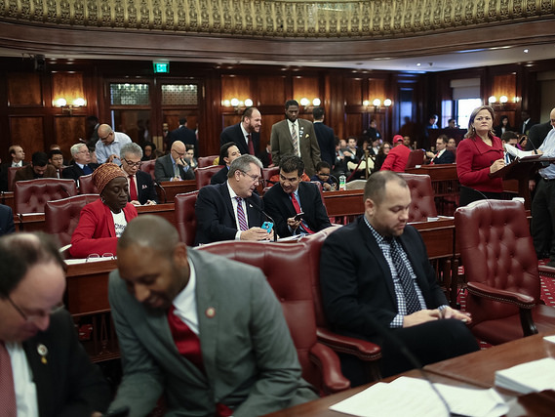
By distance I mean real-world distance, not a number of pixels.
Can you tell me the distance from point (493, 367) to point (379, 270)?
0.79 metres

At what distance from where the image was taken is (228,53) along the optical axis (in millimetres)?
11739

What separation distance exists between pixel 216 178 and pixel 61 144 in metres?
8.28

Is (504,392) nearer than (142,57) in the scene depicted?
Yes

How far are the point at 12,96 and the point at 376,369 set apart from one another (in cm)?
1185

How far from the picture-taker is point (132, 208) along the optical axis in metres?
4.05

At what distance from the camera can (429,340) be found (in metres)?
2.44

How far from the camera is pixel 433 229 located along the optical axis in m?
4.14

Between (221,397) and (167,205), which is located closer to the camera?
(221,397)

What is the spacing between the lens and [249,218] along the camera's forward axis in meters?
4.25

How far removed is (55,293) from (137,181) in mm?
4696

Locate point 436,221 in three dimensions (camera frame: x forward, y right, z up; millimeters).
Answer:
(4269, 1131, -90)

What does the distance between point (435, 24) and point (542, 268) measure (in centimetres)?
912

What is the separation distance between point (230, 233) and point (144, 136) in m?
10.1

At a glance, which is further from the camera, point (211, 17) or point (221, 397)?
point (211, 17)

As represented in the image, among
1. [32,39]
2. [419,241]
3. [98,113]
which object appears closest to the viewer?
[419,241]

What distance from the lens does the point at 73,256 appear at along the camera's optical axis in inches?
145

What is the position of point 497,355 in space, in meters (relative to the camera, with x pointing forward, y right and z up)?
(2.00, 0.74, -0.49)

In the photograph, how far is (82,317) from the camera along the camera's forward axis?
11.4 feet

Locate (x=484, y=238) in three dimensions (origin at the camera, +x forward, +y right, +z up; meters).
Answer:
(3.29, 1.14, -0.17)

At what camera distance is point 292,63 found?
13.7 m

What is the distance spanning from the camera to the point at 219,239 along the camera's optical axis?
4.05 metres

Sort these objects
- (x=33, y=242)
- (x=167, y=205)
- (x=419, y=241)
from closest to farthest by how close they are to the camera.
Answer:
(x=33, y=242) → (x=419, y=241) → (x=167, y=205)
